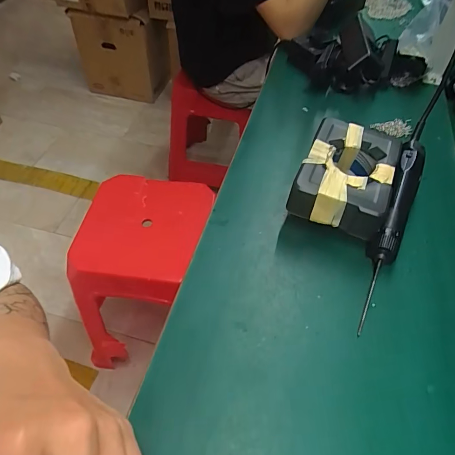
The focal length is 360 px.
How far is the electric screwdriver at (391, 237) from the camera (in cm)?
45.4
